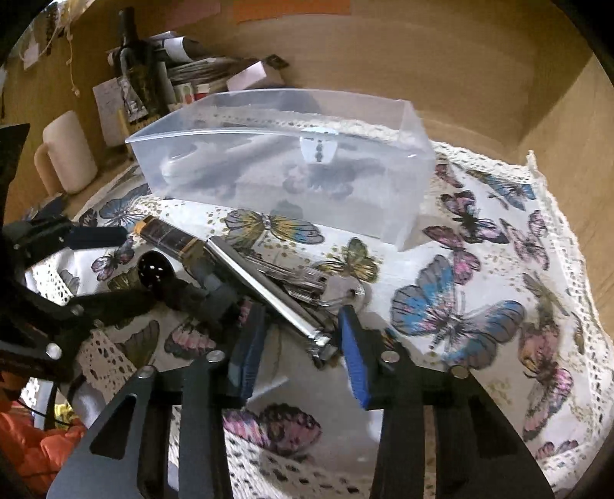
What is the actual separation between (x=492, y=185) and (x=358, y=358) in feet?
1.00

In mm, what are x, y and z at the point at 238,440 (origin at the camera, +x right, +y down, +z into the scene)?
(-29, 87, 82)

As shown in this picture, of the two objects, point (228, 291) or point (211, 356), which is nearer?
point (211, 356)

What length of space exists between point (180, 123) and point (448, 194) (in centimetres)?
30.9

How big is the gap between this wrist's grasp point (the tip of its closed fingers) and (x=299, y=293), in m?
0.01

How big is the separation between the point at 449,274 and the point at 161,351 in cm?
19.3

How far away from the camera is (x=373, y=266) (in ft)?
0.50

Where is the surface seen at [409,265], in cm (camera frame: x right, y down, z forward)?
(7.5, 0.7, 15.0)

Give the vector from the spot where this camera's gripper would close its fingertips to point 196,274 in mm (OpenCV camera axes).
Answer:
(-67, -24, 10)

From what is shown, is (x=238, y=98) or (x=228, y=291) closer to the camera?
(x=228, y=291)

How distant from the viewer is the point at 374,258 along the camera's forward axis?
15.6 centimetres

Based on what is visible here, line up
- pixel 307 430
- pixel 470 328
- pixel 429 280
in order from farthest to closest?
pixel 429 280
pixel 470 328
pixel 307 430

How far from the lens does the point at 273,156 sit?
0.14 metres

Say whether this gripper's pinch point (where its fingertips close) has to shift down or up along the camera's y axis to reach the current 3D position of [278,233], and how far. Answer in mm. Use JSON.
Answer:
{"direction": "up", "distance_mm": 52}

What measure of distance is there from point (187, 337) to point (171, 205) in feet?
0.45

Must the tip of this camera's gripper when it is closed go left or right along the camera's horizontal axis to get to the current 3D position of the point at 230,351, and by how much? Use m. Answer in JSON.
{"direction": "left", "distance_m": 0.027}

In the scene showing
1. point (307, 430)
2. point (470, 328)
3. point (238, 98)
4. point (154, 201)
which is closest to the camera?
point (307, 430)

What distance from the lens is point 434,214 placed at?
18.3 cm

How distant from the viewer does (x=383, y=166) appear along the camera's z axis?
122 millimetres

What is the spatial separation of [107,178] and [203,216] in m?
0.29

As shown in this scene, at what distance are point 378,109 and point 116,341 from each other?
32.5cm

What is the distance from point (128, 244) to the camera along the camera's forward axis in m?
0.17

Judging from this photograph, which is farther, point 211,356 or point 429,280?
point 429,280

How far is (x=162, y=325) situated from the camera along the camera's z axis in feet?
0.40

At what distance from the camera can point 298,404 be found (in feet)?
0.32

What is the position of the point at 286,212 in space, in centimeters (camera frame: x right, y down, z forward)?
(-1.1, -3.2, 17.8)

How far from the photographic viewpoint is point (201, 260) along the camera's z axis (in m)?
0.14
